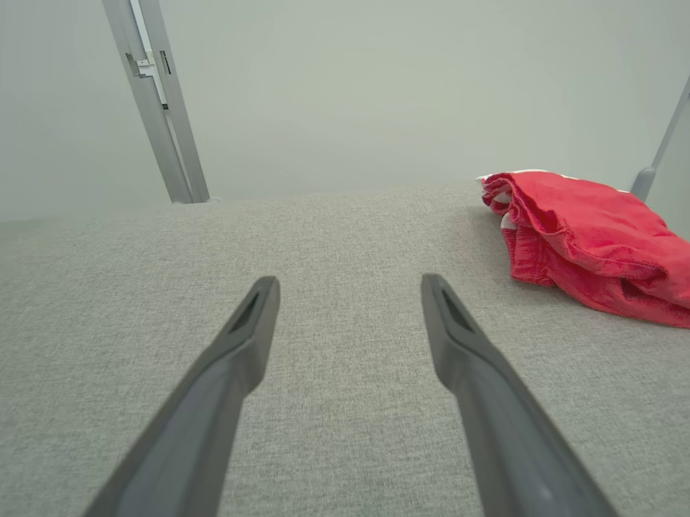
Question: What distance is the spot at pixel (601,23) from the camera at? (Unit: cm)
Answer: 60.1 cm

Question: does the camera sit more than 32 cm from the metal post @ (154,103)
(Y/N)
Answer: Y

